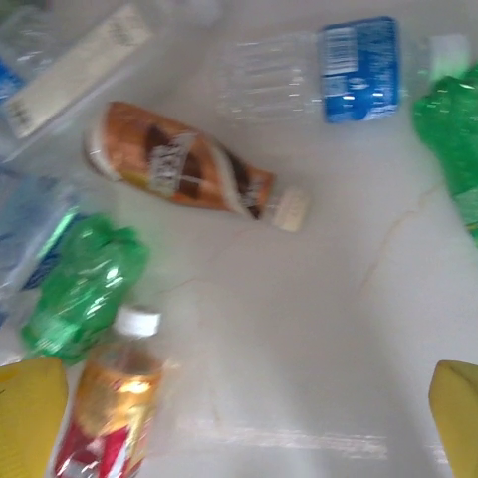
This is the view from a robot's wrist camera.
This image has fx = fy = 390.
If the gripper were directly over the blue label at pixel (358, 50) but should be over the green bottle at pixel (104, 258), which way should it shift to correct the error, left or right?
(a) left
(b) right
a
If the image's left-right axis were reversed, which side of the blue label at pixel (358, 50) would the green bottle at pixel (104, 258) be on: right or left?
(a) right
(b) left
a
